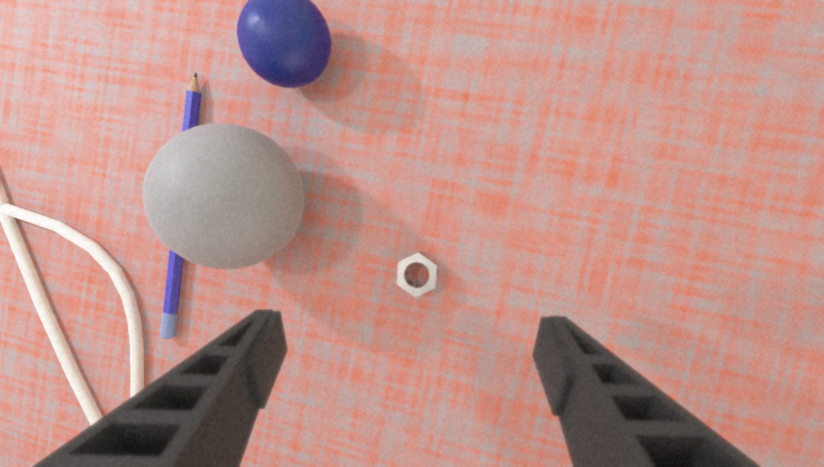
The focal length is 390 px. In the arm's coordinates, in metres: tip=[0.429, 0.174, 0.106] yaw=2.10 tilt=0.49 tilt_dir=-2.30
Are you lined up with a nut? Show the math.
Nut: at (412, 285)
Spot straight below the gripper: (439, 281)
Offset right in the picture ≈ -0.013 m
Offset up in the picture ≈ -0.002 m
Picture right, in the arm's axes = (cos(yaw), sin(yaw)) = (cos(2.10), sin(2.10)) = (-0.505, 0.863)
Picture up, in the arm's axes = (-sin(yaw), cos(yaw)) = (-0.863, -0.505)
Move = offset right × picture right + offset up × picture up = -0.013 × (-0.505, 0.863) + (-0.002) × (-0.863, -0.505) = (0.008, -0.010) m
Goal = tip + move = (0.429, 0.174) + (0.008, -0.010) = (0.437, 0.164) m
Length of the move = √(0.008² + (-0.010)²) = 0.013 m
Lined up (within 0.02 m)? 0.013 < 0.02, so yes
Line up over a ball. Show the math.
Ball: at (223, 196)
Spot straight below the gripper: (439, 281)
Offset right in the picture ≈ -0.078 m
Offset up in the picture ≈ 0.039 m
Picture right, in the arm's axes = (cos(yaw), sin(yaw)) = (cos(2.10), sin(2.10)) = (-0.505, 0.863)
Picture up, in the arm's axes = (-sin(yaw), cos(yaw)) = (-0.863, -0.505)
Move = offset right × picture right + offset up × picture up = -0.078 × (-0.505, 0.863) + 0.039 × (-0.863, -0.505) = (0.006, -0.087) m
Goal = tip + move = (0.429, 0.174) + (0.006, -0.087) = (0.435, 0.087) m
Length of the move = √(0.006² + (-0.087)²) = 0.087 m
Lined up already (within 0.02 m)? 0.087 ≥ 0.02, so no
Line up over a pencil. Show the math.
Pencil: at (174, 259)
Spot straight below the gripper: (439, 281)
Offset right in the picture ≈ -0.148 m
Offset up in the picture ≈ 0.007 m
Picture right, in the arm's axes = (cos(yaw), sin(yaw)) = (cos(2.10), sin(2.10)) = (-0.505, 0.863)
Picture up, in the arm's axes = (-sin(yaw), cos(yaw)) = (-0.863, -0.505)
Move = offset right × picture right + offset up × picture up = -0.148 × (-0.505, 0.863) + 0.007 × (-0.863, -0.505) = (0.069, -0.131) m
Goal = tip + move = (0.429, 0.174) + (0.069, -0.131) = (0.498, 0.043) m
Length of the move = √(0.069² + (-0.131)²) = 0.148 m
Lined up already (within 0.02 m)? 0.148 ≥ 0.02, so no
